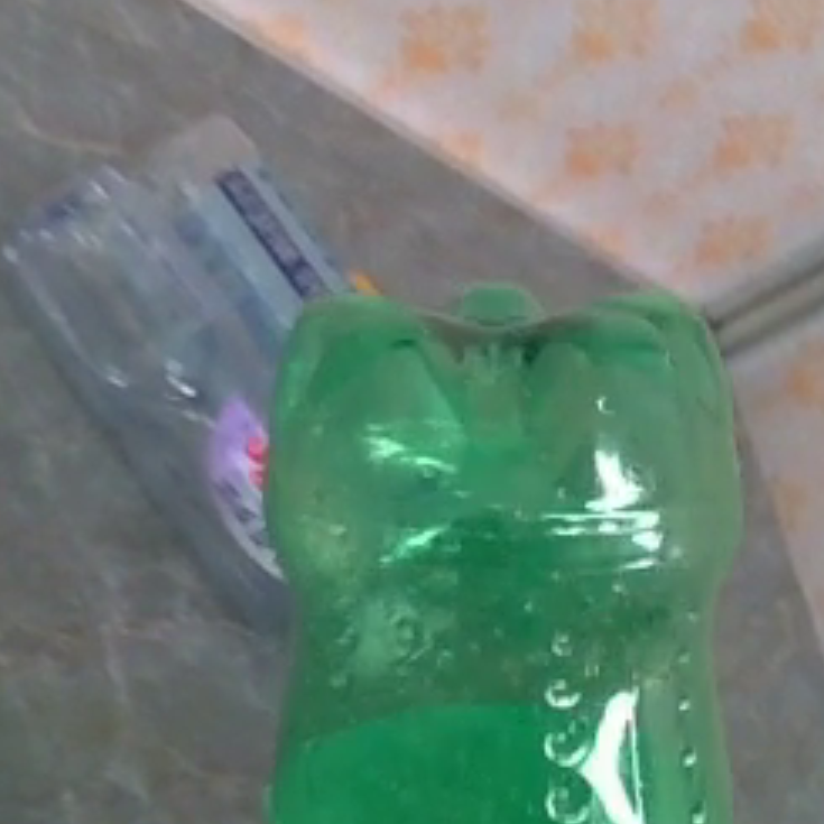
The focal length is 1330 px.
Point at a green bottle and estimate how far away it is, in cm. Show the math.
Position in the image: (506, 482)
Opposite edges: (290, 691), (714, 691)
Size in pixels = 714 - 290 = 424 px
Actual size ≈ 5.6 cm
Distance = focal length * actual size / size in pixels = 1330 * 5.6 / 424 = 17.6 cm
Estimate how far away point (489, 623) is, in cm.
16.5
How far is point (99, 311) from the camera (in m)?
0.40
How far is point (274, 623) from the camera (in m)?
0.45
